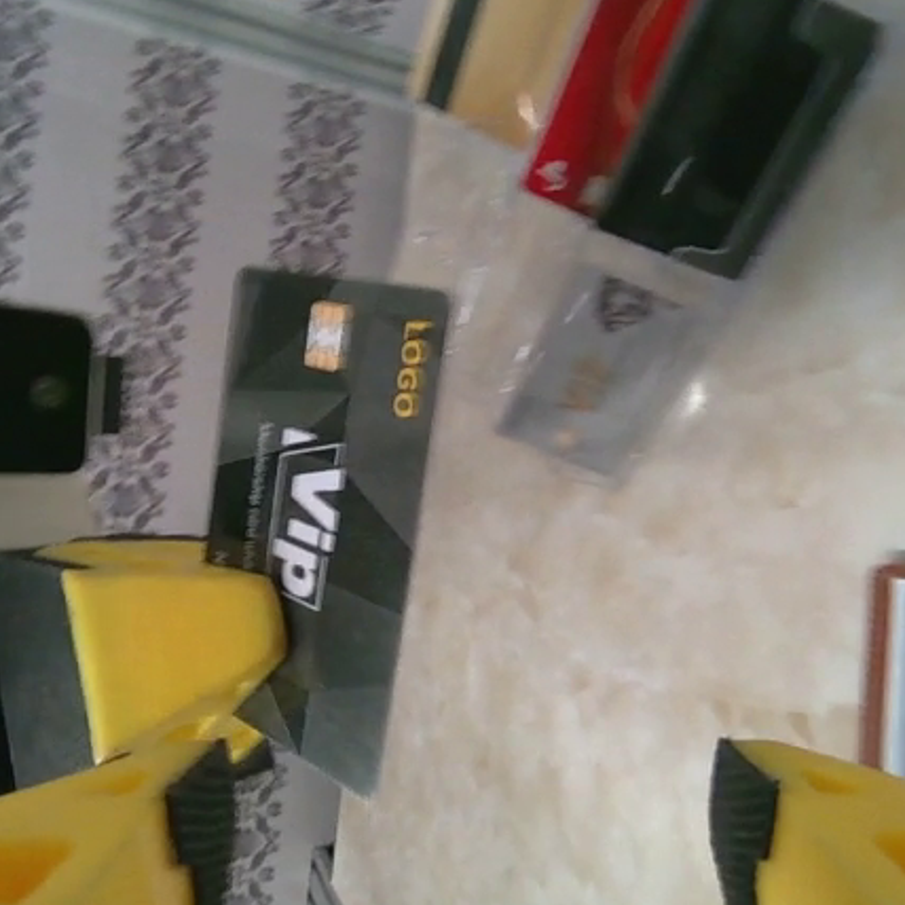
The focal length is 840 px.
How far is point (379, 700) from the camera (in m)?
0.14
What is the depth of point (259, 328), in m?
0.15
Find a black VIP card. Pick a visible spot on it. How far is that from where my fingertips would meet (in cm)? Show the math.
Where the fingertips would meet: at (475, 782), depth ≈ 9.3 cm
Black VIP card: at (335, 358), depth ≈ 14.3 cm
Forward = object depth - fingertip depth = 14.3 - 9.3 = 5.0 cm
Right of the fingertips ≈ -2.4 cm
Down from the fingertips ≈ -5.4 cm
Distance = √(forward² + right² + down²) = √(5.0² + (-2.4)² + (-5.4)²) = 7.7 cm
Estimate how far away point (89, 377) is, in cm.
21.3
